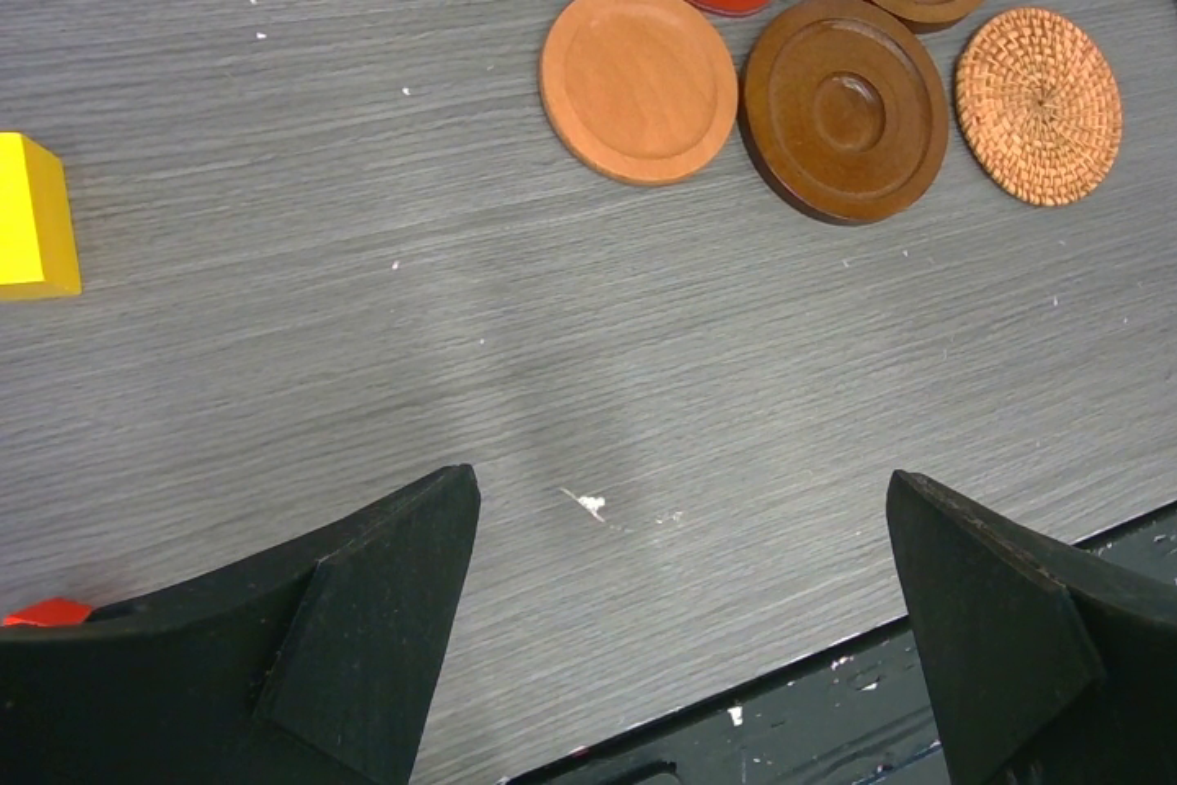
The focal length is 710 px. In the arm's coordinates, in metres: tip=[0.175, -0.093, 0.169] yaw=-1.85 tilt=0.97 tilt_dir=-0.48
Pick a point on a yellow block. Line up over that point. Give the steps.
Yellow block: at (36, 216)
Going straight down, the gripper lands at: (578, 460)
Offset right in the image ≈ -0.185 m
Offset up in the image ≈ 0.083 m
Image right, in the arm's axes = (cos(yaw), sin(yaw)) = (cos(-1.85), sin(-1.85)) = (-0.276, -0.961)
Image up, in the arm's axes = (-sin(yaw), cos(yaw)) = (0.961, -0.276)
Move = offset right · image right + offset up · image up = -0.185 · (-0.276, -0.961) + 0.083 · (0.961, -0.276) = (0.131, 0.155) m
New position = tip + move = (0.175, -0.093) + (0.131, 0.155) = (0.306, 0.062) m
Distance to move = √(0.131² + 0.155²) = 0.203 m
Lined up before the move (within 0.02 m)? 0.203 ≥ 0.02, so no
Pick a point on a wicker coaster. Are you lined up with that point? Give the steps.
Wicker coaster: at (1037, 82)
Going straight down, the gripper lands at: (578, 460)
Offset right in the image ≈ 0.242 m
Offset up in the image ≈ 0.201 m
Image right, in the arm's axes = (cos(yaw), sin(yaw)) = (cos(-1.85), sin(-1.85)) = (-0.276, -0.961)
Image up, in the arm's axes = (-sin(yaw), cos(yaw)) = (0.961, -0.276)
Move = offset right · image right + offset up · image up = 0.242 · (-0.276, -0.961) + 0.201 · (0.961, -0.276) = (0.126, -0.288) m
New position = tip + move = (0.175, -0.093) + (0.126, -0.288) = (0.301, -0.381) m
Distance to move = √(0.126² + (-0.288)²) = 0.314 m
Lined up (within 0.02 m)? 0.314 ≥ 0.02, so no
